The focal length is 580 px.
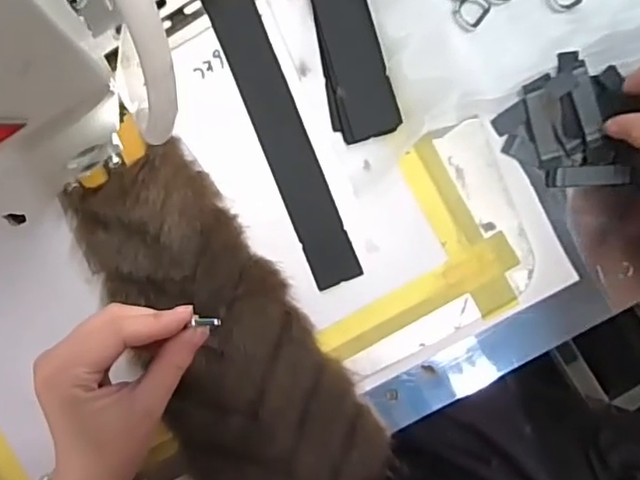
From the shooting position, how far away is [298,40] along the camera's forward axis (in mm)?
377

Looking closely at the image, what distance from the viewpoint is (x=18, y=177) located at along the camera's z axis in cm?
35.4

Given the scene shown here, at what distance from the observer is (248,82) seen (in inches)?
14.63

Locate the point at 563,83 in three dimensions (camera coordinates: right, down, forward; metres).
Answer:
(0.141, -0.090, 0.385)

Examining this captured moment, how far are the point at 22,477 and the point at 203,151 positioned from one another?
0.249 m

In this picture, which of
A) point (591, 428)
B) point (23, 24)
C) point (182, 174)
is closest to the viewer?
point (23, 24)

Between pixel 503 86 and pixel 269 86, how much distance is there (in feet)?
0.460

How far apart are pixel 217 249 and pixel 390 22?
169 mm

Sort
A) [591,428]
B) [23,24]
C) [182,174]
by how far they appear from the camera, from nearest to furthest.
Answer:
1. [23,24]
2. [182,174]
3. [591,428]

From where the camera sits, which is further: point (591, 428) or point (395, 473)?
point (591, 428)

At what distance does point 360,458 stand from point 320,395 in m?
0.048

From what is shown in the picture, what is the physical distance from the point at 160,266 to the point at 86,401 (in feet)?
0.352

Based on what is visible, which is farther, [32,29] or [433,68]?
[433,68]

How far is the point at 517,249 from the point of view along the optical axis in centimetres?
38.8

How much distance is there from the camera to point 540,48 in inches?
15.33

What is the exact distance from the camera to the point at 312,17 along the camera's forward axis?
1.235ft

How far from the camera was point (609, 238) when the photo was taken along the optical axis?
44.1 centimetres

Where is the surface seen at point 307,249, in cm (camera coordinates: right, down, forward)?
(-0.9, 0.7, 37.3)

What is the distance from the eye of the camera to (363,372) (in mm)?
369

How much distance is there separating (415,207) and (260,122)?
0.362ft

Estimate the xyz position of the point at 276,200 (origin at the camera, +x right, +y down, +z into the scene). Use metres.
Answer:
(-0.029, -0.024, 0.372)

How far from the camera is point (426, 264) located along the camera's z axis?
0.378 metres

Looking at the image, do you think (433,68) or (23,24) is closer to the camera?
(23,24)
